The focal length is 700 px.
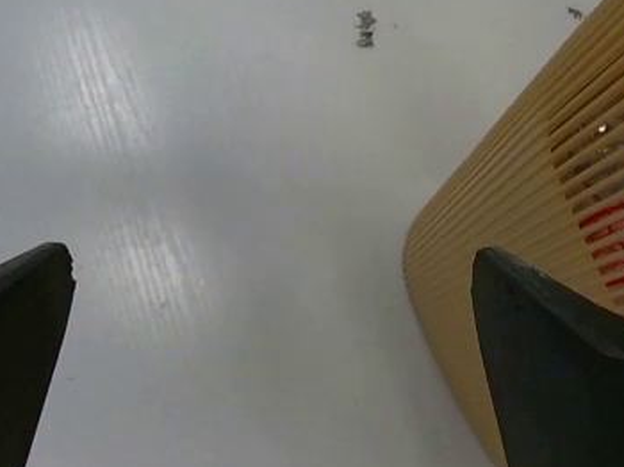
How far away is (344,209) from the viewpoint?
43.7 centimetres

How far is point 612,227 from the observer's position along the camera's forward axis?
220 mm

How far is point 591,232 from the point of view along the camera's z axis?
9.12 inches

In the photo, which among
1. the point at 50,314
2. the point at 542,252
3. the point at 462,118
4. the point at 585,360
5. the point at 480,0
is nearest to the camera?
the point at 585,360

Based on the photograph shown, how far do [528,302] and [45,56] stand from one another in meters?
0.39

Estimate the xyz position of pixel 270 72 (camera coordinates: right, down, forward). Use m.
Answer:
(-0.028, -0.106, 0.452)

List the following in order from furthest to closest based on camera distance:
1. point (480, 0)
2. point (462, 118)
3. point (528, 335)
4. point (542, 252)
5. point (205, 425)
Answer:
1. point (480, 0)
2. point (462, 118)
3. point (205, 425)
4. point (542, 252)
5. point (528, 335)

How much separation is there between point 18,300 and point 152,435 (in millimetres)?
276

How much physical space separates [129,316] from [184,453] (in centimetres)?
7.9

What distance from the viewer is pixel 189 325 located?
0.40m

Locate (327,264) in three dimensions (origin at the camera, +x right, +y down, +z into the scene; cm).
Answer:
(0.9, 1.8, 42.5)

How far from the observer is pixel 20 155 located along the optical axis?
403mm

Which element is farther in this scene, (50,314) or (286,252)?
(286,252)

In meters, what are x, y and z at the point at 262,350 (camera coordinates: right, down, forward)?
(-0.028, 0.066, 0.404)

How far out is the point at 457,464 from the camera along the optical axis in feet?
1.34

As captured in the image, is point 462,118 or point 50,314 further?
point 462,118

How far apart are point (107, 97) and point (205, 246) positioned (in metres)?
0.11

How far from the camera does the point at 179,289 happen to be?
0.40 m

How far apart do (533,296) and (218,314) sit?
305 mm

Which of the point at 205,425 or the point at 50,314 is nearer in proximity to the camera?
the point at 50,314

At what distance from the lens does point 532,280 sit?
0.12m

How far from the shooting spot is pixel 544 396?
0.11 metres

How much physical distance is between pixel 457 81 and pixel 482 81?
0.062ft
